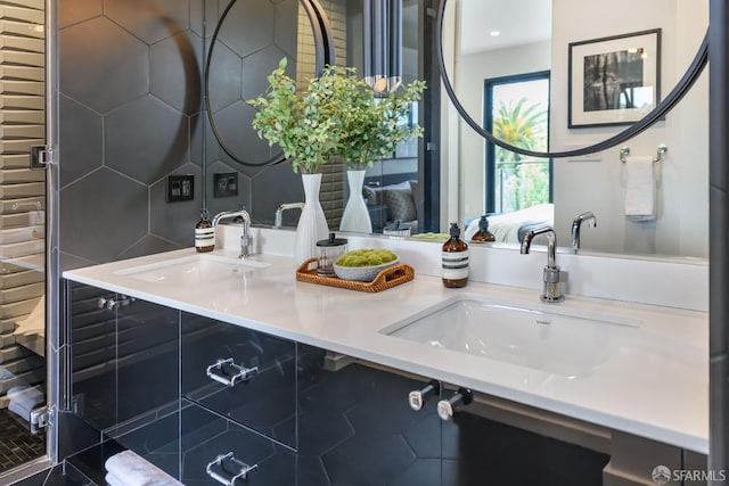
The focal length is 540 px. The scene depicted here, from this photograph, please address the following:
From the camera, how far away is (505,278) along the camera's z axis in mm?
1468

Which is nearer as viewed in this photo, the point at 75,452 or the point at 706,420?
the point at 706,420

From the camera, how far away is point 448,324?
4.29ft

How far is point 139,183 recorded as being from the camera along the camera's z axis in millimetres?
2045

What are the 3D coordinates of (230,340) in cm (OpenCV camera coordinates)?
(-32, 23, 128)

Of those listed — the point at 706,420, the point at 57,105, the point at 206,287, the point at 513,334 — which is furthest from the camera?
the point at 57,105

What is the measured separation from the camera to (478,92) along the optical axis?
1.51 metres

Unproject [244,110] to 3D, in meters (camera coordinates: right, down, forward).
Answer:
(-0.48, -0.53, 2.15)

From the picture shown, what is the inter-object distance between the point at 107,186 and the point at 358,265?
1.06 metres

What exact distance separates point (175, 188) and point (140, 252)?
0.29 meters

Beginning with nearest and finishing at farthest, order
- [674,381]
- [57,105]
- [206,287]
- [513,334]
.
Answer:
1. [674,381]
2. [513,334]
3. [206,287]
4. [57,105]

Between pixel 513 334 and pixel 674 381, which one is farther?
pixel 513 334

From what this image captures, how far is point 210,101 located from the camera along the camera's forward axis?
2.21 metres

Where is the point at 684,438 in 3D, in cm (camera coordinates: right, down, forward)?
(40, 25, 68)

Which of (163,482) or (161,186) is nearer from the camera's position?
(163,482)

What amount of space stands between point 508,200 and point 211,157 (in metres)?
1.30

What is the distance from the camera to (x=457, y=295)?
138 cm

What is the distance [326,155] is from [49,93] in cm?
99

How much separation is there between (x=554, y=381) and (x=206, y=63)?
6.30ft

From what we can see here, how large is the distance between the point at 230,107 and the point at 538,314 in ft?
4.90

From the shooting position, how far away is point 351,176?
1816 millimetres

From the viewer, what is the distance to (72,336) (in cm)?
187

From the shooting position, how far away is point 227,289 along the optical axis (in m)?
1.52
